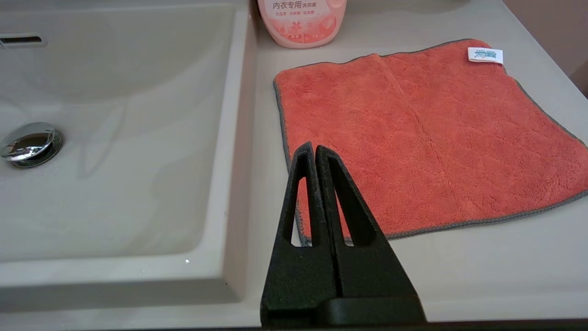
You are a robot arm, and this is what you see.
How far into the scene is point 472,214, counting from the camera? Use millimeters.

249 millimeters

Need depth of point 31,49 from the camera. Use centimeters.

37.4 centimeters

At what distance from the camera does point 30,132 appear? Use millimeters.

374 millimeters

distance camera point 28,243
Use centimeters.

29.5 centimeters

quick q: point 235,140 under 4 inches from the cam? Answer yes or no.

no

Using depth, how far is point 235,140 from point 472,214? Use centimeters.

20.8 centimeters

